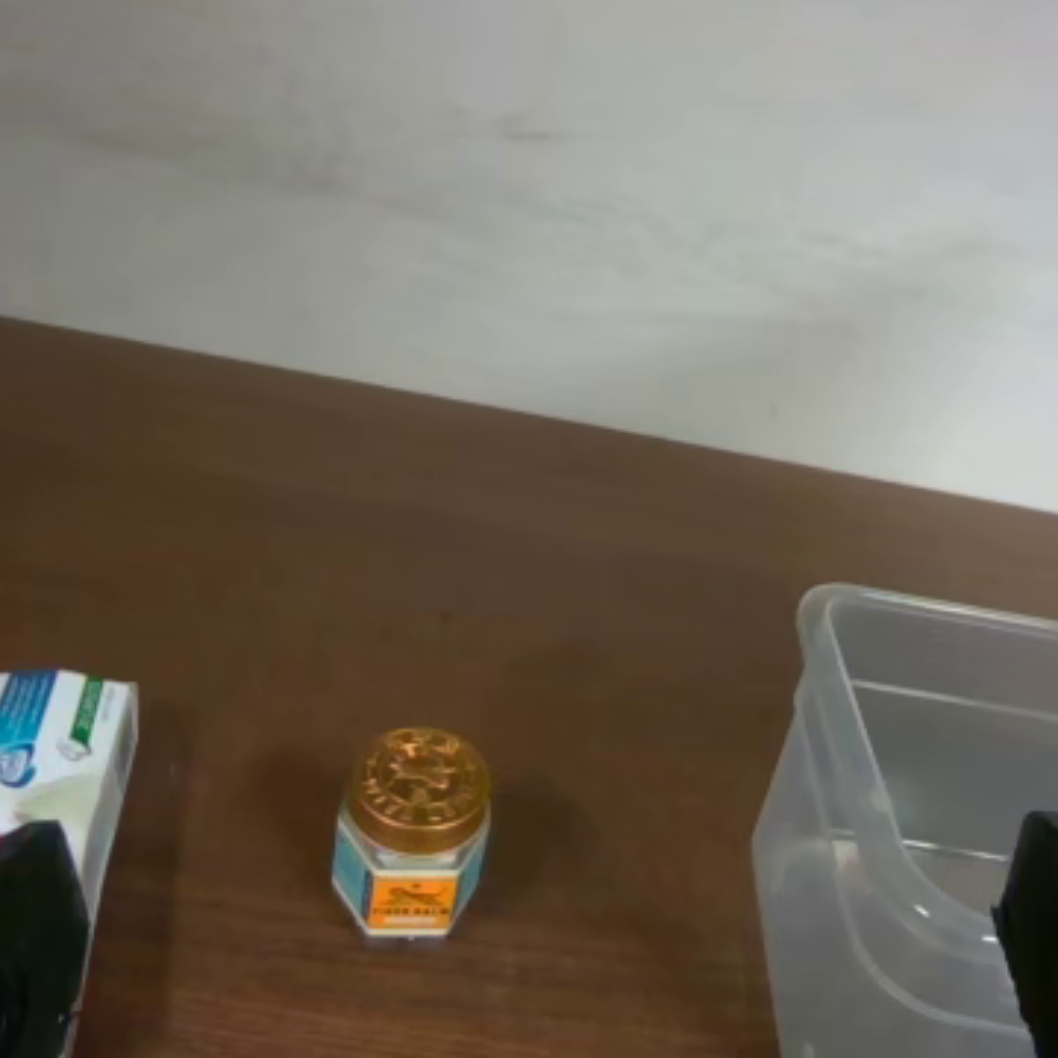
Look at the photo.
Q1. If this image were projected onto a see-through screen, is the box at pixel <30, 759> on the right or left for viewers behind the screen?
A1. right

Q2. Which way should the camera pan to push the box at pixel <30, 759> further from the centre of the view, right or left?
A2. right

